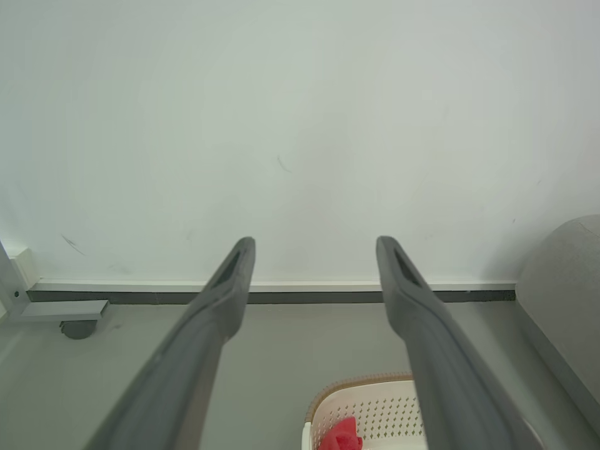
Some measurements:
depth at the basket at (374, 406) - 47 centimetres
pixel (323, 342) z-depth - 69 centimetres
camera depth of pixel (442, 32) - 50 centimetres
depth of pixel (39, 96) - 50 centimetres
